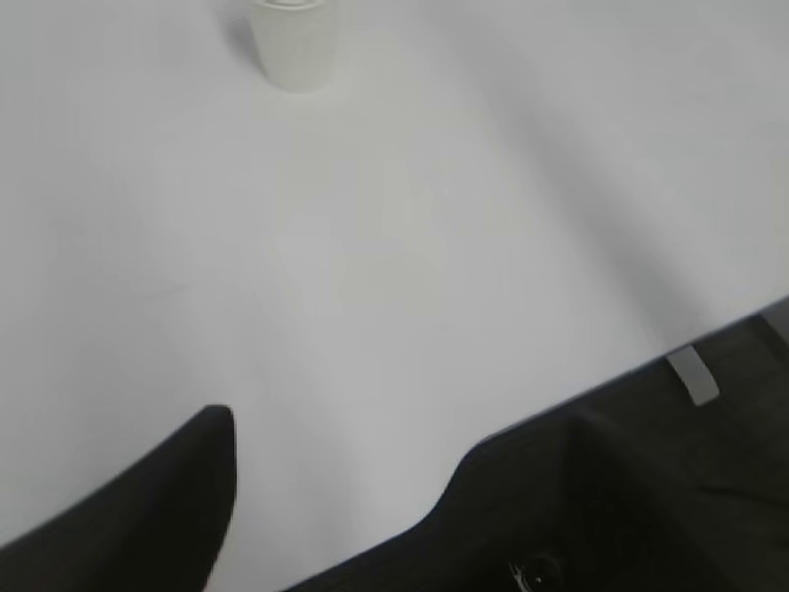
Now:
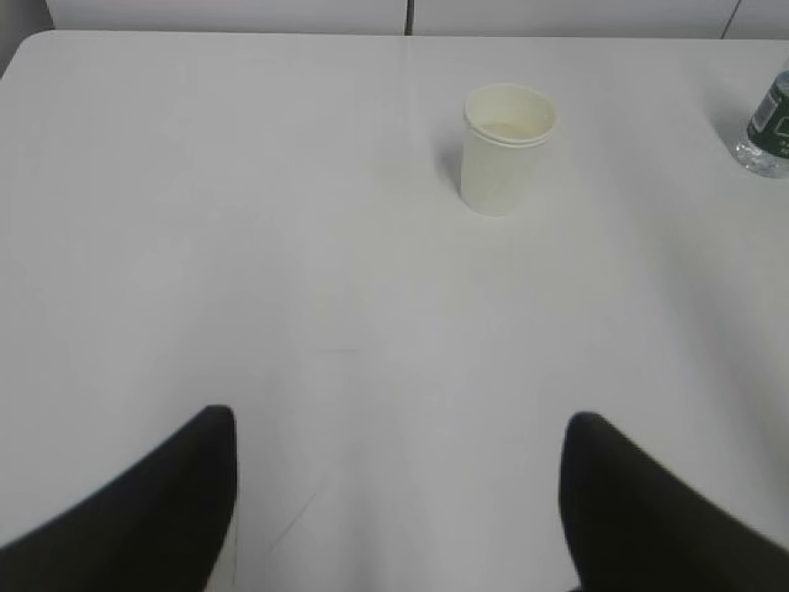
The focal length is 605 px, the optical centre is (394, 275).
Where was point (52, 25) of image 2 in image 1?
out of view
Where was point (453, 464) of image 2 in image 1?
[328, 377]
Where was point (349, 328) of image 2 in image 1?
[178, 266]
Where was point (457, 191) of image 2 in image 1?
[262, 72]
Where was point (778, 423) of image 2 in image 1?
[620, 239]
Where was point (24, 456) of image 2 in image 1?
out of view
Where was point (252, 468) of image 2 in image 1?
[110, 454]
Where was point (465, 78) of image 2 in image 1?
out of view
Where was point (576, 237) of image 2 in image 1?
[400, 96]
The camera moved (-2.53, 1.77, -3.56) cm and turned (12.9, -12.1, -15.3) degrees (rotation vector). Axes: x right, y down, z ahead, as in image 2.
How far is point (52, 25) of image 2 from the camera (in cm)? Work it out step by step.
In image 1: out of view, so can't triangulate
Depth by eye: about 69.7 cm
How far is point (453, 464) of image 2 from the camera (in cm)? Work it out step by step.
In image 1: (328, 377)
Lens distortion: small
With the camera's turn undone = (328, 377) rotated by (-12.9, 12.1, 15.3) degrees = (410, 518)
Shift in y = 518 - 464 = 54 px
Pixels from centre = 518 - 275 = 243 px
Depth = (focal length * move down - pixels from centre * move ahead) / shift = (605 * 1.77 - 243 * (-3.56)) / 54 = (1070.85 - (-865.08)) / 54 = 1935.93 / 54 = 35.9 cm
